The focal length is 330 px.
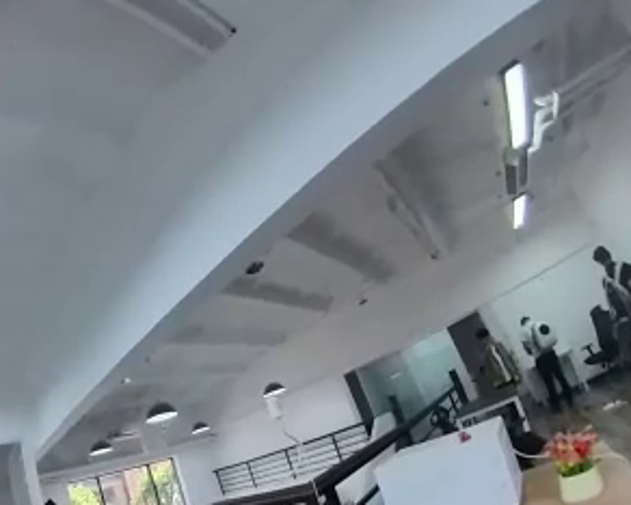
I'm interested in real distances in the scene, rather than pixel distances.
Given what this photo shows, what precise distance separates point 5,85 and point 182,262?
5.551ft

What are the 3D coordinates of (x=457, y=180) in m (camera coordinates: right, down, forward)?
(1.922, -1.027, 4.721)

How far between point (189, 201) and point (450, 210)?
4.534 metres

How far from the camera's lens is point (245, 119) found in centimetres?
179.0

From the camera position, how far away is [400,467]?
1001mm

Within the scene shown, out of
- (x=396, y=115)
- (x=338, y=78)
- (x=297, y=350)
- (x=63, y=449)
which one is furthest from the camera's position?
(x=297, y=350)

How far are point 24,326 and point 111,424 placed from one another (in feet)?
10.785

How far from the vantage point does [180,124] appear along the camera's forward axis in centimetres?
210.4

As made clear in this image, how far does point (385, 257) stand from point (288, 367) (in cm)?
329.5

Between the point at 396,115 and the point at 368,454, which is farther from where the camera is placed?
the point at 368,454

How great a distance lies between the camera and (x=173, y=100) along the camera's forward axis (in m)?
2.168

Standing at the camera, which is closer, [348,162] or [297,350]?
[348,162]

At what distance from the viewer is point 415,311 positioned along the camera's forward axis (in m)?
6.772

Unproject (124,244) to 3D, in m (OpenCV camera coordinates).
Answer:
(-1.436, -0.132, 2.282)

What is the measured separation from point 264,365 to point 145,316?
5872mm

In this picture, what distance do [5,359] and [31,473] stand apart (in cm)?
185.1

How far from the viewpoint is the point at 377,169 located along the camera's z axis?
3.786 m

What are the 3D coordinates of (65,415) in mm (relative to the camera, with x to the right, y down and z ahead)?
(-2599, 1603, 2457)

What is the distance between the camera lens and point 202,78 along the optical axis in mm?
2044

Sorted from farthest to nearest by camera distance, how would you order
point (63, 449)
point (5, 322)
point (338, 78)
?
point (63, 449), point (5, 322), point (338, 78)

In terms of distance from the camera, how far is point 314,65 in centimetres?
160.6

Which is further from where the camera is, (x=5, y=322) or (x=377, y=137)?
(x=5, y=322)

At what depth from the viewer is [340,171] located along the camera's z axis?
58.13 inches
